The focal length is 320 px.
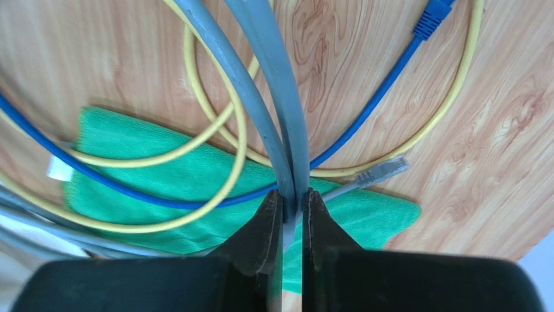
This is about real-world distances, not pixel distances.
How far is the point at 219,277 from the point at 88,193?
251 millimetres

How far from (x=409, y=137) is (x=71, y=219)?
0.894 ft

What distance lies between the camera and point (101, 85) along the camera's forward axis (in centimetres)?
20.6

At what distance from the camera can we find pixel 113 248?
0.277 meters

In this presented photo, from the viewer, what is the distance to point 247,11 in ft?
0.273

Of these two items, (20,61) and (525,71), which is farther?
(525,71)

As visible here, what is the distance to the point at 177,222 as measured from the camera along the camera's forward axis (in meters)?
0.261

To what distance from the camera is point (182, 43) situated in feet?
0.633

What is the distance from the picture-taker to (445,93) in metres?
0.230

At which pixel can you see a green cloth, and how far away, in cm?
(191, 178), 24.4 cm

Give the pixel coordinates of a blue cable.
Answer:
(429, 20)

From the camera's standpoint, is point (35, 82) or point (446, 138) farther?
point (446, 138)

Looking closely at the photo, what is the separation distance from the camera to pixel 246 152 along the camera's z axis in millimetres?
243

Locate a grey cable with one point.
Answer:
(281, 79)

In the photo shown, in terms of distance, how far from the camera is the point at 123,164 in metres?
0.226

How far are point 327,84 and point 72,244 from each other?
0.248 metres

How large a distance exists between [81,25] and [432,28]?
0.660ft

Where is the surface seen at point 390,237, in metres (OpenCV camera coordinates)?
(0.116, 0.083, 0.324)

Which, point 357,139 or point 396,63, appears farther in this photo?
point 357,139

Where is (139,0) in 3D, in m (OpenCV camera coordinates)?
(-0.073, -0.084, 0.176)
